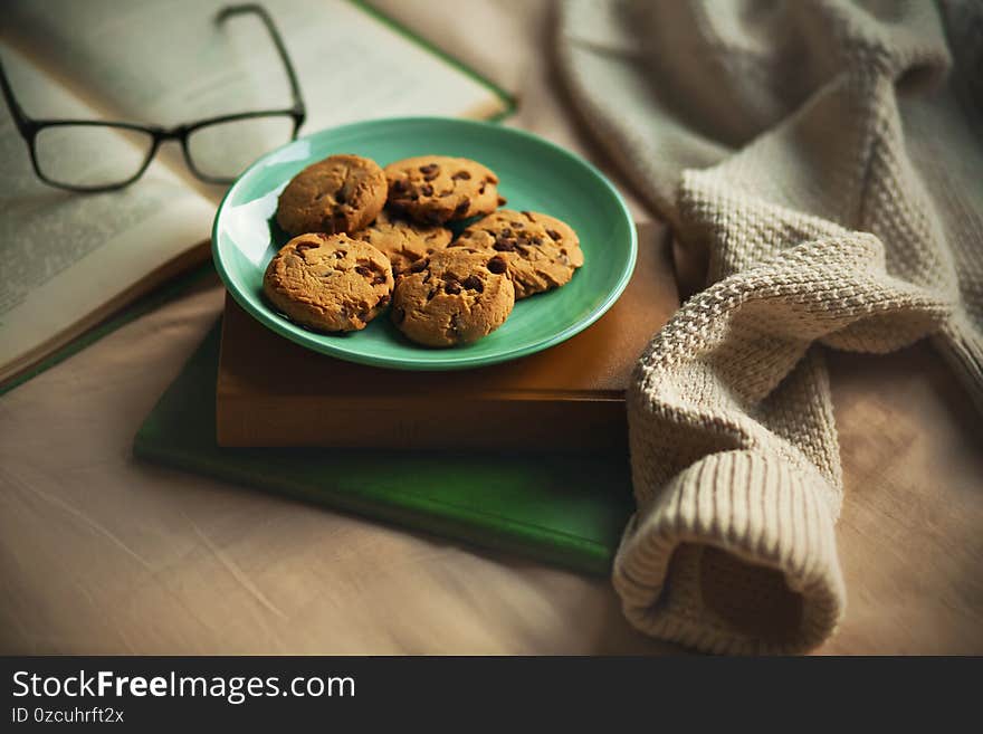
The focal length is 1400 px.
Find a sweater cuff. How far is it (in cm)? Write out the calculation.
Position in the image: (734, 558)
Edges: (616, 571), (834, 546)
Span in pixels = √((834 - 616)² + (571 - 546)²) = 219 px
Actual span ≈ 9.0 cm
Depth = focal length · actual span / span in pixels = 1400 · 9.0 / 219 = 57.5 cm
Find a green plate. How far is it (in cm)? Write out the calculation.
Position in the image: (524, 191)
Edges: (212, 231), (635, 241)
Span in pixels = √((635 - 212)² + (241 - 231)²) = 423 px
Actual span ≈ 20.7 cm
Depth = focal length · actual span / span in pixels = 1400 · 20.7 / 423 = 68.5 cm
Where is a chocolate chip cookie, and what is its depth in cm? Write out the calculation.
Position in the image: (527, 248)
Edges: (470, 226), (578, 267)
Span in pixels = √((578 - 470)² + (267 - 226)²) = 116 px
Actual span ≈ 5.5 cm
Depth = focal length · actual span / span in pixels = 1400 · 5.5 / 116 = 66.4 cm
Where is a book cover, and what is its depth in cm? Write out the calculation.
Position in the image: (411, 482)
Edges: (143, 425), (622, 525)
Span in pixels = √((622 - 143)² + (525 - 425)²) = 489 px
Actual span ≈ 21.8 cm
Depth = focal length · actual span / span in pixels = 1400 · 21.8 / 489 = 62.4 cm
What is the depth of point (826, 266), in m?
0.645
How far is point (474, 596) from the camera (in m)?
0.598
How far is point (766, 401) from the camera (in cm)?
65.8
